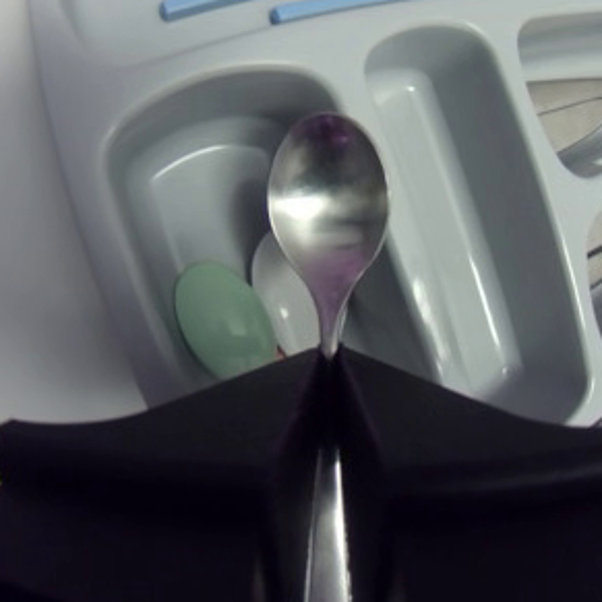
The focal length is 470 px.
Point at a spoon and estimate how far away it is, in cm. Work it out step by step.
Pixel: (327, 205)
Edge pixels: (281, 252), (387, 210)
Apparent size = √((387 - 281)² + (252 - 210)²) = 114 px
Actual size ≈ 2.6 cm
Distance from the camera = focal length · actual size / apparent size = 470 · 2.6 / 114 = 10.7 cm
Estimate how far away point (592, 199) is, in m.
0.131
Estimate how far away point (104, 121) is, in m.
0.097
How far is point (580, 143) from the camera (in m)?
0.188
